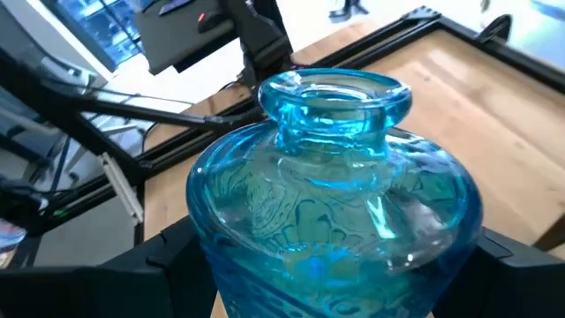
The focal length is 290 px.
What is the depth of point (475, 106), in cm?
46.8
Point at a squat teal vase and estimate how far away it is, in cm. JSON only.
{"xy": [334, 202], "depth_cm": 6.3}
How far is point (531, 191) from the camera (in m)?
0.364
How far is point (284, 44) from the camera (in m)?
0.528
